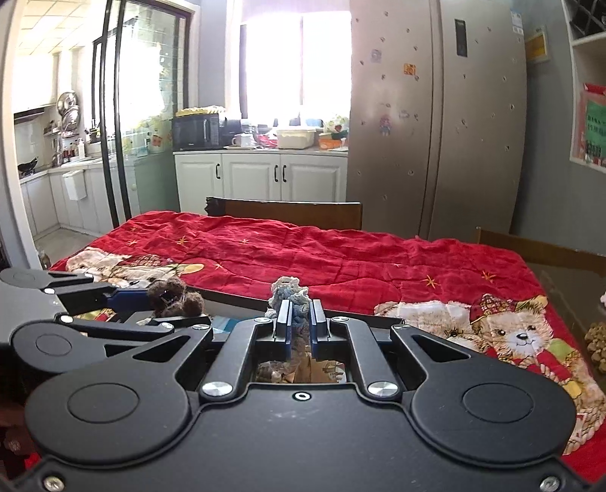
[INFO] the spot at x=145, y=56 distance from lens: 164.2 centimeters.
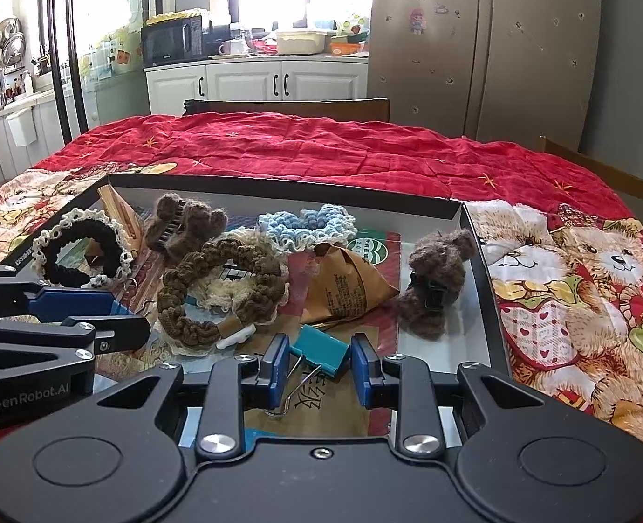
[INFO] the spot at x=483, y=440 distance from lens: 5.3 centimeters.
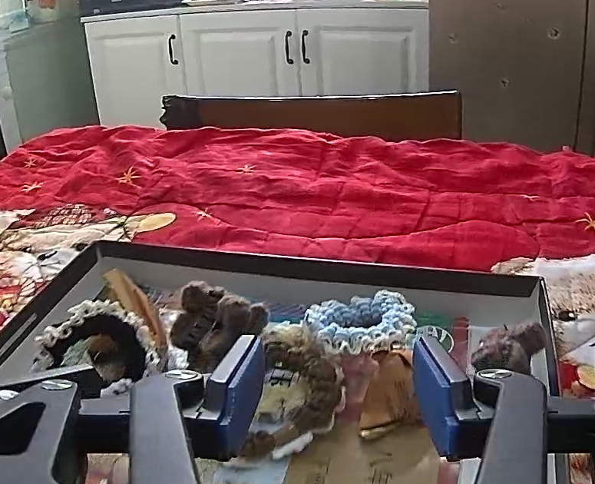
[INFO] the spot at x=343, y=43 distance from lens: 177.9 centimeters.
